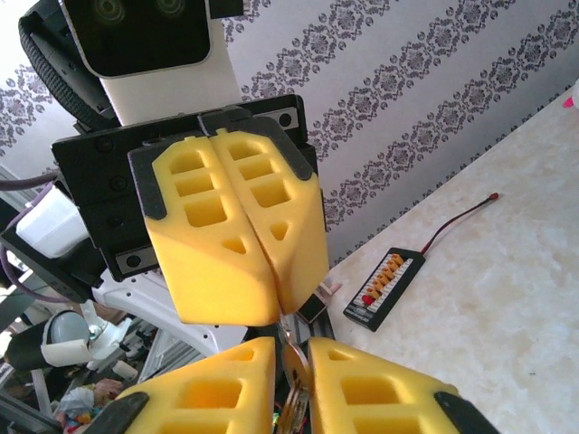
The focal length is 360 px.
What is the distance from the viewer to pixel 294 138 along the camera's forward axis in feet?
0.549

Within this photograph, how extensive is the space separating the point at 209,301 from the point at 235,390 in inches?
1.08

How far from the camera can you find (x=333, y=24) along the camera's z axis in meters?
0.610

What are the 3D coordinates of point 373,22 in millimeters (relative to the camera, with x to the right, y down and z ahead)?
(145, -346, 614)

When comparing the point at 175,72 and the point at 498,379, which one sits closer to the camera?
the point at 175,72

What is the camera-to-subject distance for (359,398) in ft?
0.241

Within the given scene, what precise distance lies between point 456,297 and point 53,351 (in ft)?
2.692

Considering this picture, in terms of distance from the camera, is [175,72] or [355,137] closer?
[175,72]

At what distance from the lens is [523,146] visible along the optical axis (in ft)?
1.952

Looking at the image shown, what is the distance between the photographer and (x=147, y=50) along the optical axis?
0.121 metres

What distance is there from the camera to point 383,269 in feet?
1.891

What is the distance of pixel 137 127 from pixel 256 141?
47 mm

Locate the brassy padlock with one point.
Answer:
(295, 389)

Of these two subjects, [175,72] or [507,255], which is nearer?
[175,72]

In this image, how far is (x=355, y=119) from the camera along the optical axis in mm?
679

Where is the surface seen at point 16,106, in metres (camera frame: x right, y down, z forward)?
(-0.475, -0.200, 0.613)

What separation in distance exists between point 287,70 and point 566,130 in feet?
1.520

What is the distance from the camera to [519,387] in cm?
34.4
